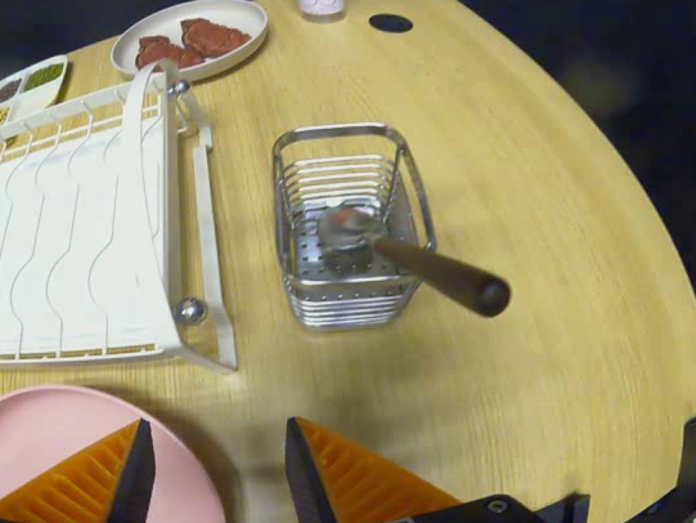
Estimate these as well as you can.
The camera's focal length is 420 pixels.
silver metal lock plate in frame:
no
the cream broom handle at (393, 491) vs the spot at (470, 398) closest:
not in frame
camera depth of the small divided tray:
0.378 m
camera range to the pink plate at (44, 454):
0.194 m
